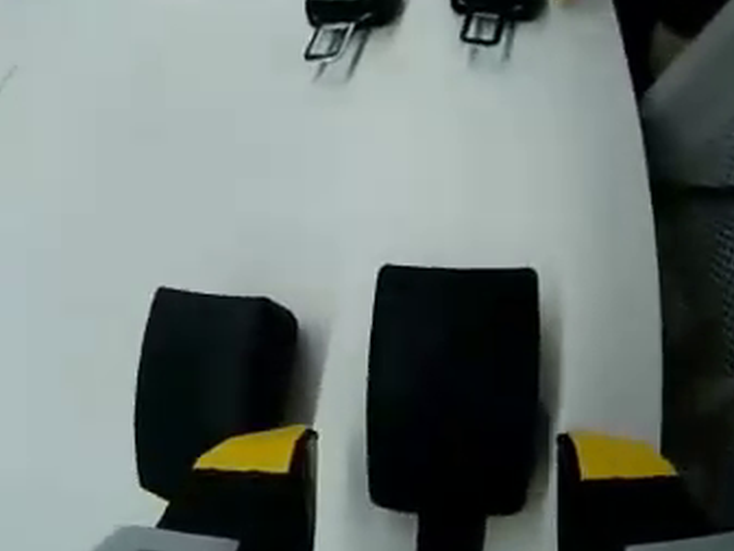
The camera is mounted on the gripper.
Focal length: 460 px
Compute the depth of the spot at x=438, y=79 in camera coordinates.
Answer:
0.210 metres or so.
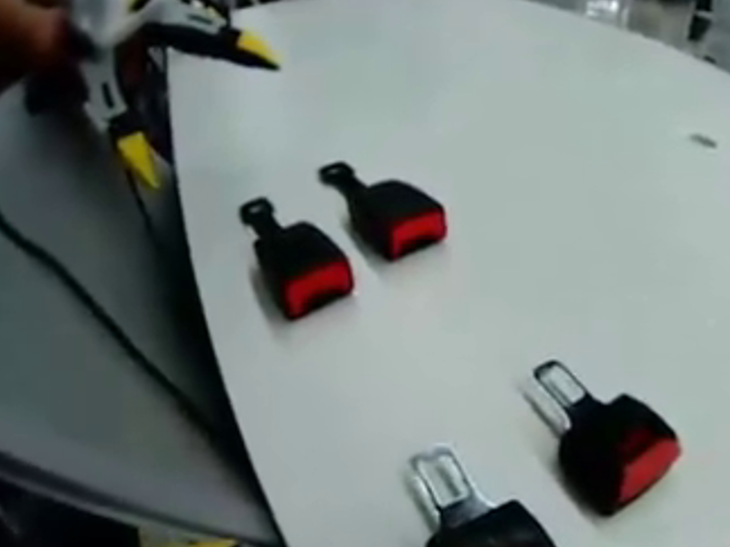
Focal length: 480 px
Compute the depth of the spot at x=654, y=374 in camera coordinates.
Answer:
0.245 metres or so.
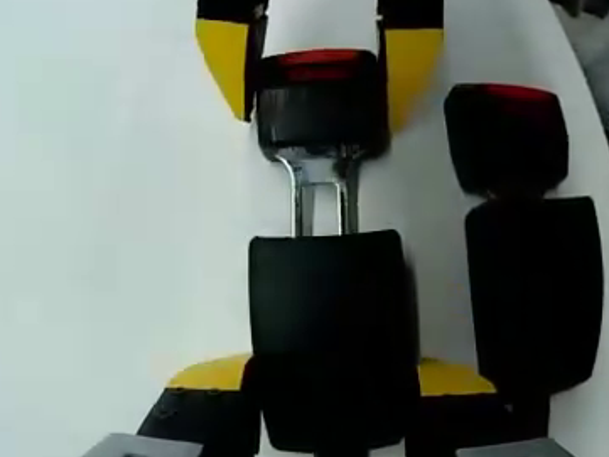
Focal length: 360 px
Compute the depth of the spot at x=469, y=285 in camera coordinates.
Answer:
0.131 metres or so.
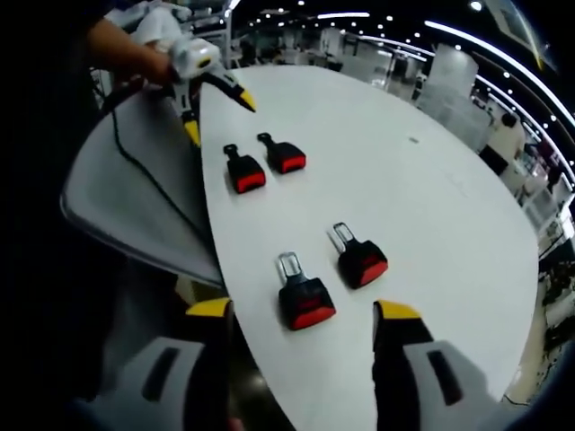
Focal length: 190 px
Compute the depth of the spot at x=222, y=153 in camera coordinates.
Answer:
0.356 metres or so.
